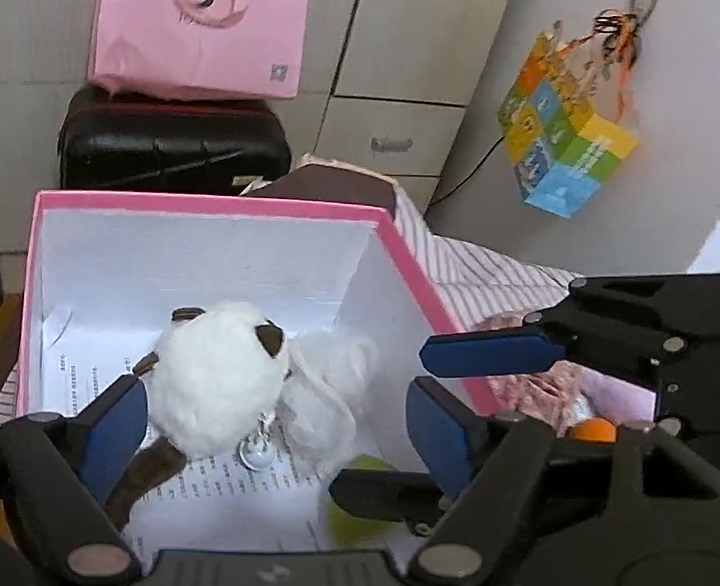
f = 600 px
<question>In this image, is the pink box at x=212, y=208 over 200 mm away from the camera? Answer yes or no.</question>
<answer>Yes</answer>
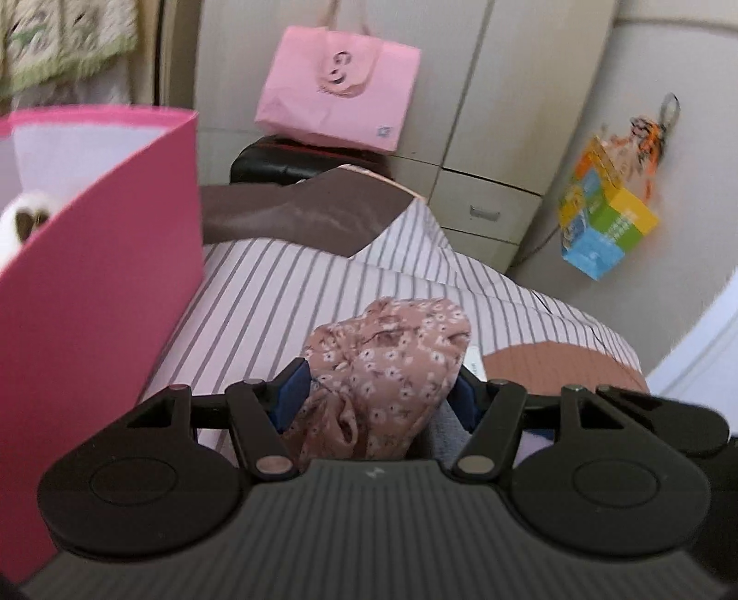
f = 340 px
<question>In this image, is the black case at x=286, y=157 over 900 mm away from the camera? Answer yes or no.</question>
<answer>No</answer>
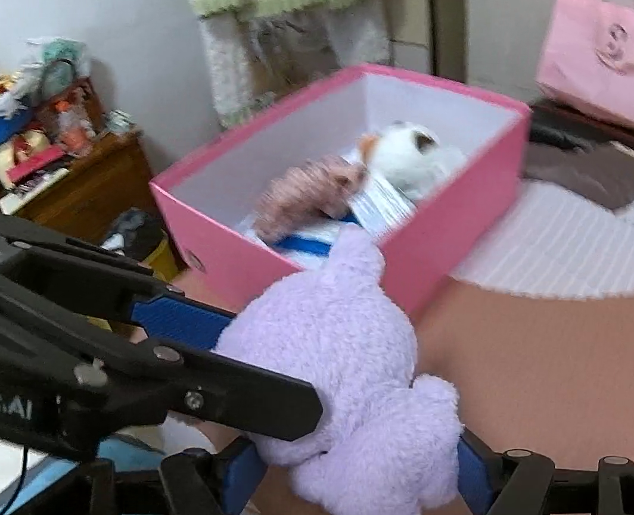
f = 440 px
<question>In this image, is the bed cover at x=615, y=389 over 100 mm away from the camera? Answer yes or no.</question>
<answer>Yes</answer>
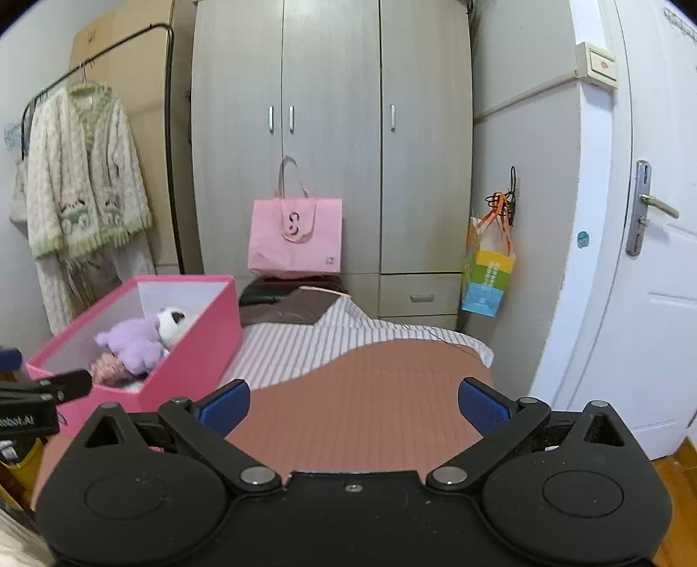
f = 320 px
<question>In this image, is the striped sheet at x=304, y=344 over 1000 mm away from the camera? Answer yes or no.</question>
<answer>No</answer>
